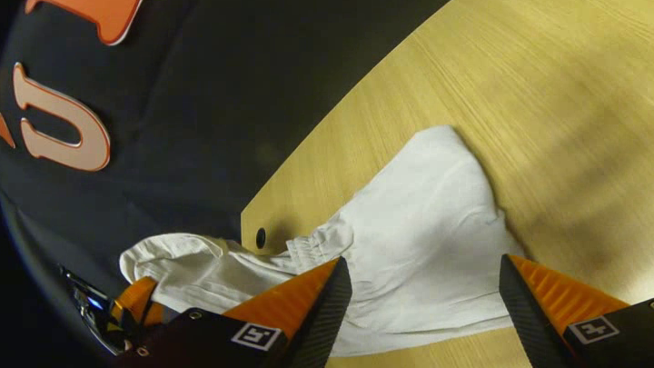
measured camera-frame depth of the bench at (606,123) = 15.3 centimeters
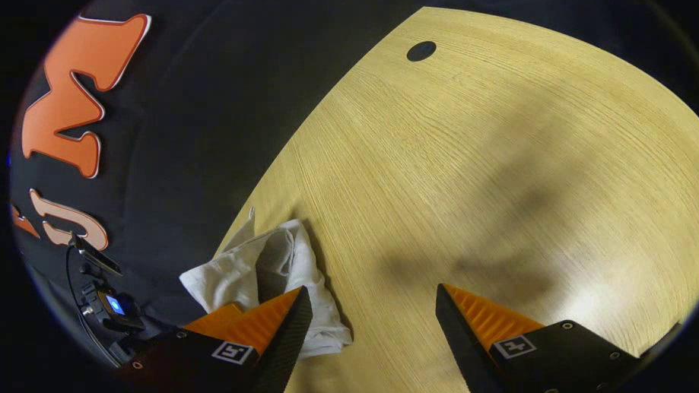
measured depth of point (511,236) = 17.5 centimeters
